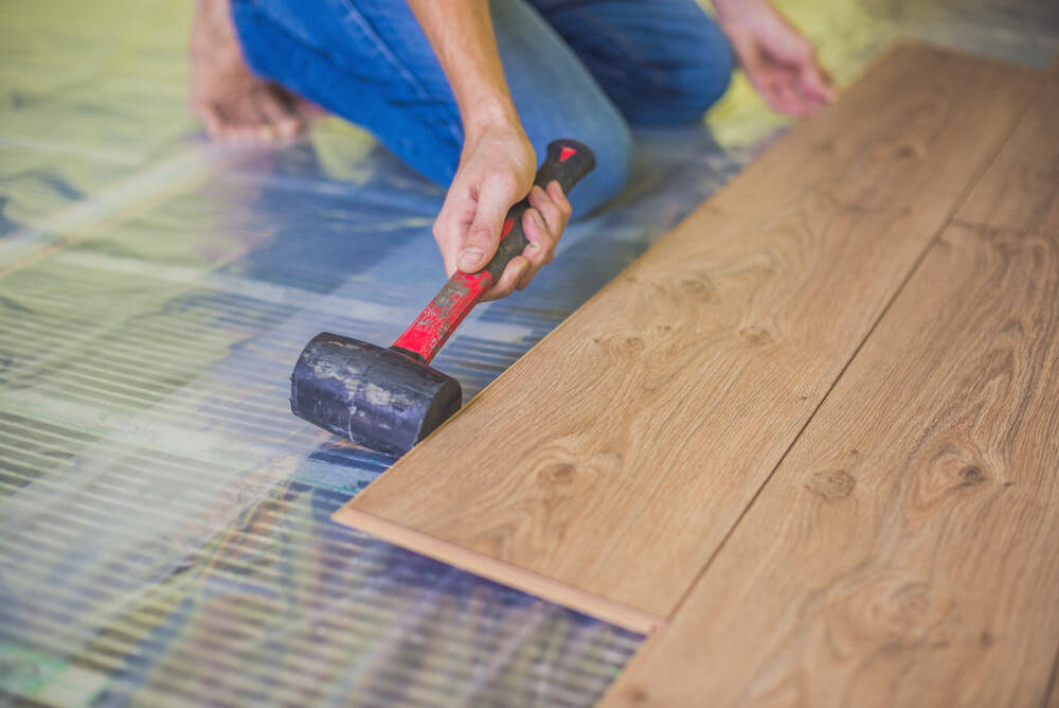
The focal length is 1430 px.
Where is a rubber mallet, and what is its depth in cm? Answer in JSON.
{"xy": [405, 369], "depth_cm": 100.5}
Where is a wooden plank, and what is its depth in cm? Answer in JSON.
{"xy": [700, 353], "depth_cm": 109.7}
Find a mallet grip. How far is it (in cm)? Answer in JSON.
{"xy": [509, 246], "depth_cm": 111.3}
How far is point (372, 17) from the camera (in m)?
1.419
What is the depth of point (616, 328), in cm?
112.9
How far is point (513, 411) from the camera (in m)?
1.031
